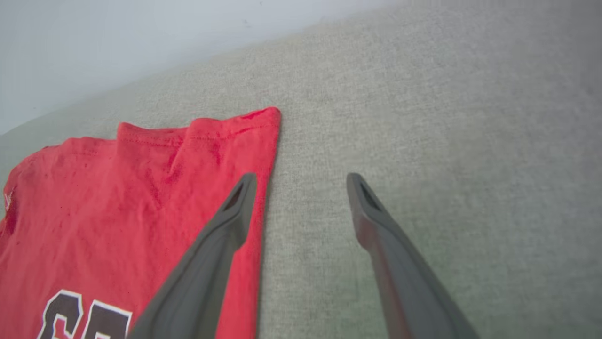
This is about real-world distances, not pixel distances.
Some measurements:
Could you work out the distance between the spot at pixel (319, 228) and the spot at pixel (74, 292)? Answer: 20.3 cm
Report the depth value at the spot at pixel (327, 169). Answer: 15.7 cm
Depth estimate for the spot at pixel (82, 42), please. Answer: 40.2 cm
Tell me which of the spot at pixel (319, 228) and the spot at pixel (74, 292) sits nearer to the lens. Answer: the spot at pixel (319, 228)
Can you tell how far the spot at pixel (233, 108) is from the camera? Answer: 21.0 cm
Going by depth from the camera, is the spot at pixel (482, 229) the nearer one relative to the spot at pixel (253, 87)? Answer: yes
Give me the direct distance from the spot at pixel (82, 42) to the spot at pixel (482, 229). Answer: 63.2 cm
